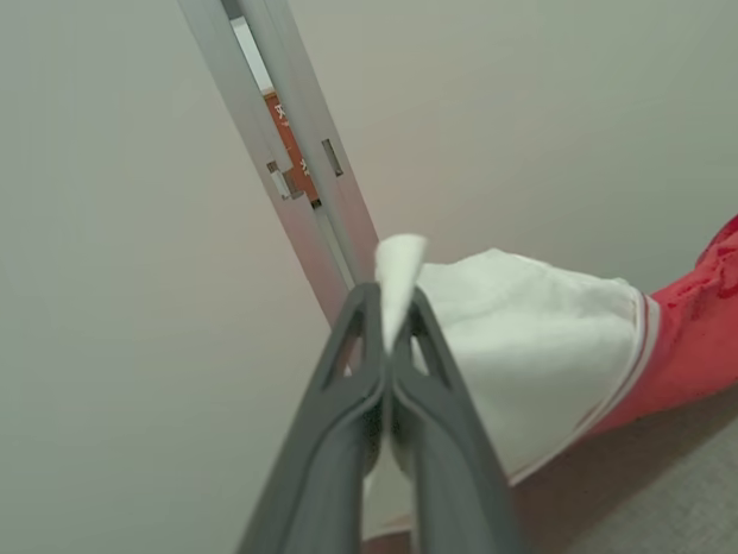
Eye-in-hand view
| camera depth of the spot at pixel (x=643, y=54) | 25.2 inches |
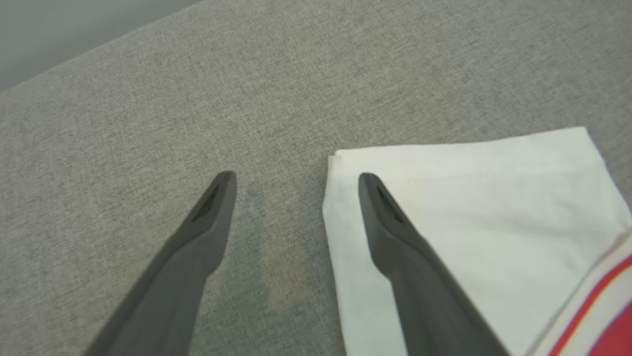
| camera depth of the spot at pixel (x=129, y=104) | 5.8 inches |
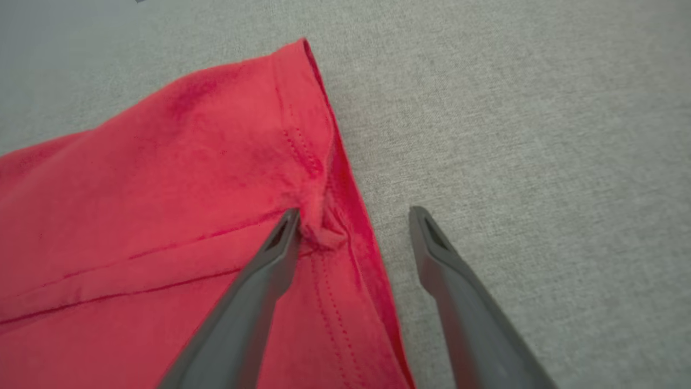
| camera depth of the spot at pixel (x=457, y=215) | 4.2 inches |
